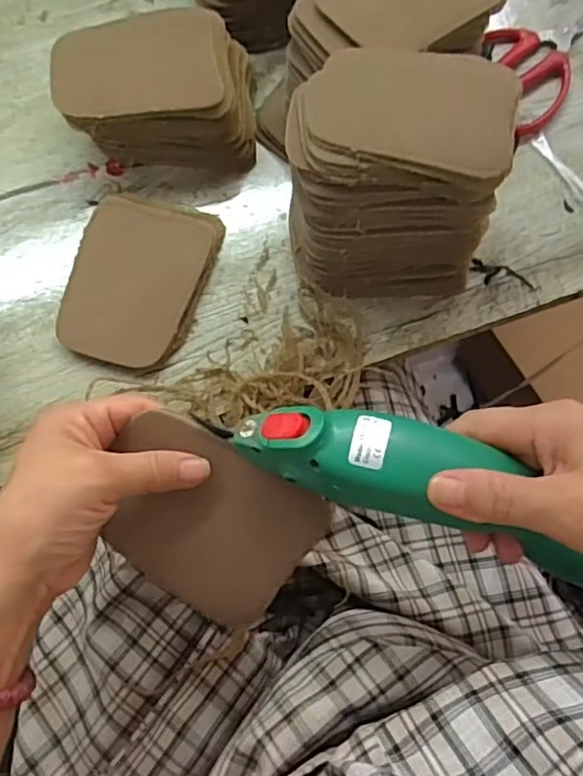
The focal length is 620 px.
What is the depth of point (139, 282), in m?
0.43
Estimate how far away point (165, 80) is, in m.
0.43
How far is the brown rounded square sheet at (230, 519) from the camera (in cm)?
32.4
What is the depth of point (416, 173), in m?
0.35
